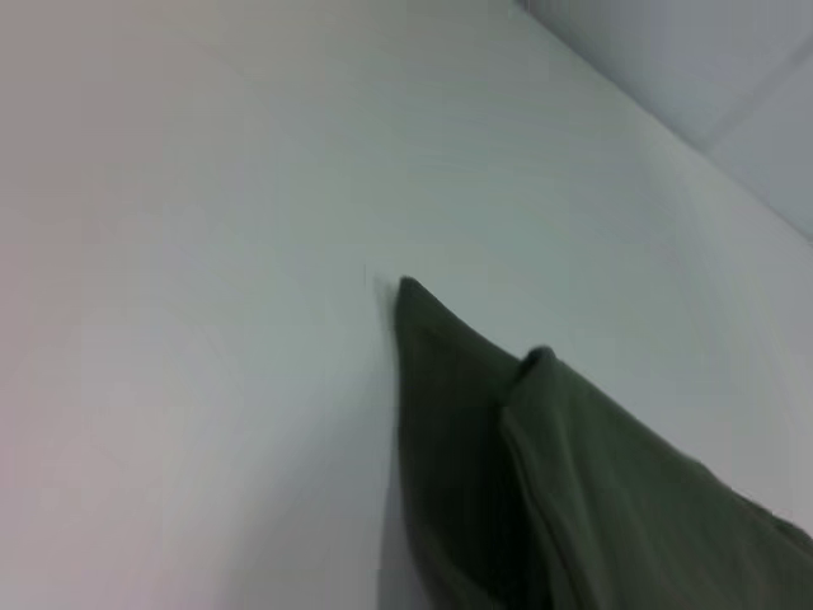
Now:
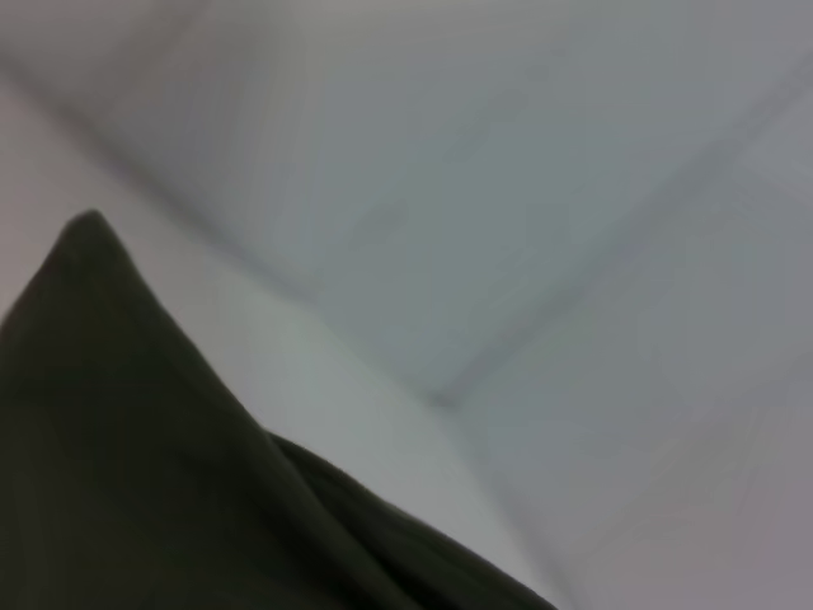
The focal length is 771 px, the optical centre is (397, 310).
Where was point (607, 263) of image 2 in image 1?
out of view
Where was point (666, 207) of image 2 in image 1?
out of view
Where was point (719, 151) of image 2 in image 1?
out of view
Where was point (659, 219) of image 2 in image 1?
out of view
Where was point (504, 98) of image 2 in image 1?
out of view
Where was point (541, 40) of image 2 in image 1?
out of view
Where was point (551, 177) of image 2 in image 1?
out of view
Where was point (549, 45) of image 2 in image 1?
out of view
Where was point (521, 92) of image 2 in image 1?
out of view
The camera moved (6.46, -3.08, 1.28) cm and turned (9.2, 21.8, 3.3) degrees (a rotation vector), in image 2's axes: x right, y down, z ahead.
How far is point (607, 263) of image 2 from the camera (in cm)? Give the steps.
Same point in image 1: out of view, so can't triangulate
Depth ≈ 100.1 cm
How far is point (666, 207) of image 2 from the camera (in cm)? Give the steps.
Same point in image 1: out of view, so can't triangulate
Depth ≈ 97.4 cm
